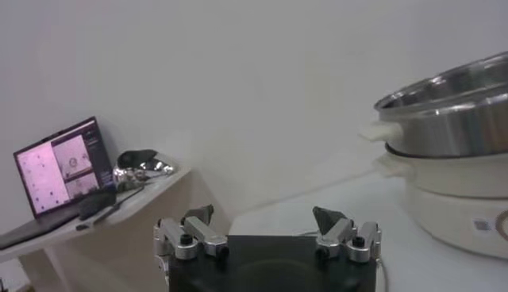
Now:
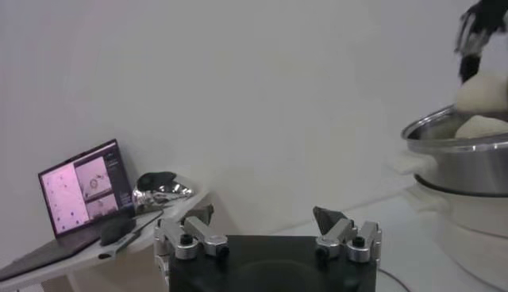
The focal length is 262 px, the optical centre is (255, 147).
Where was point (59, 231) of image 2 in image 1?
[38, 211]
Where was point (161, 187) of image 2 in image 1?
[142, 165]
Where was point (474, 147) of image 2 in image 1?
[437, 111]
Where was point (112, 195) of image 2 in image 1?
[92, 174]
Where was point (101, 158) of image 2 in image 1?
[79, 136]
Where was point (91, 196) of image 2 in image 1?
[71, 175]
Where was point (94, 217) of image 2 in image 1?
[75, 197]
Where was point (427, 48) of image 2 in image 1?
[405, 26]
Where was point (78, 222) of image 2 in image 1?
[57, 202]
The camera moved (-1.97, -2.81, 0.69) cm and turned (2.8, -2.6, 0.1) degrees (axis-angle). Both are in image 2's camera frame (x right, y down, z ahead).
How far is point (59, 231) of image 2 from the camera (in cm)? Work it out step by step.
Same point in image 1: (38, 211)
Lens distortion: small
Without the rotation = (38, 211) rotated by (-2.8, 2.6, -0.1) degrees = (55, 223)
Disparity in y = 223 − 231 = -8 px, too small to triangulate
Estimated depth ≈ 93.2 cm
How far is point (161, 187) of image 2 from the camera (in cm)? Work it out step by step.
Same point in image 1: (142, 165)
Lens distortion: small
Without the rotation = (142, 165) rotated by (-2.8, 2.6, -0.1) degrees = (155, 178)
Disparity in y = 178 − 187 = -9 px, too small to triangulate
Estimated depth ≈ 77.6 cm
